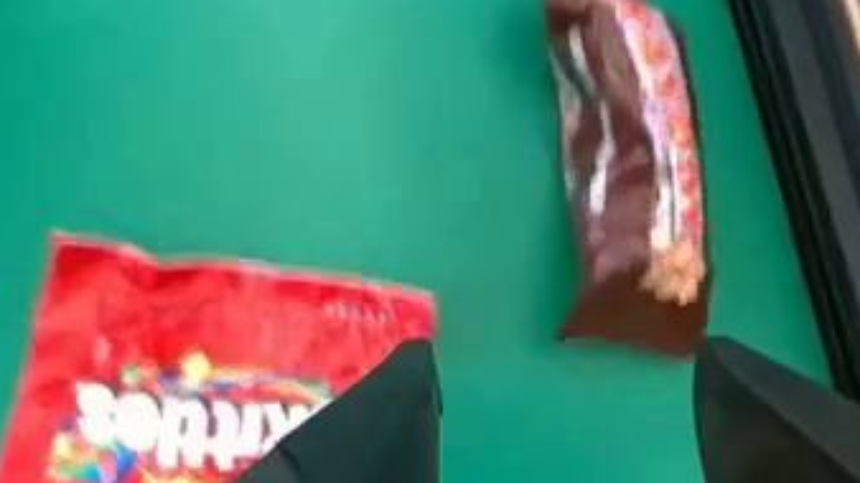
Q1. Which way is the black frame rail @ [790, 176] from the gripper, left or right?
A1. Right

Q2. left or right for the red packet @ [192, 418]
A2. Left

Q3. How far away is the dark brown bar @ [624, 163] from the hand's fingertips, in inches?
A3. 3.0 in

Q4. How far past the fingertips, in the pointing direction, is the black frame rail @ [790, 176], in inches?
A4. 3.9 in

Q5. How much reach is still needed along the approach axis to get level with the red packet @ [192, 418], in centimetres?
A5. 5.2 cm

